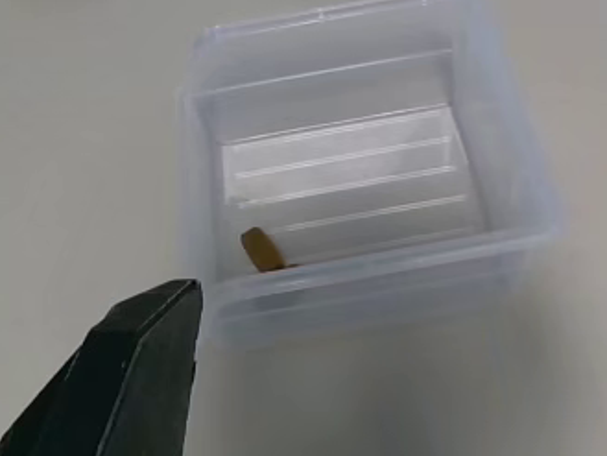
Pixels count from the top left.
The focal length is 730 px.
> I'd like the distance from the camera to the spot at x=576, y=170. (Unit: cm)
Maybe 24.4 cm.
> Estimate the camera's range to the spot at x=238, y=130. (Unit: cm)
The depth is 27.8 cm.
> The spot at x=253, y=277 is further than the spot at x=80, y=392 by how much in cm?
Estimated 14.4 cm.
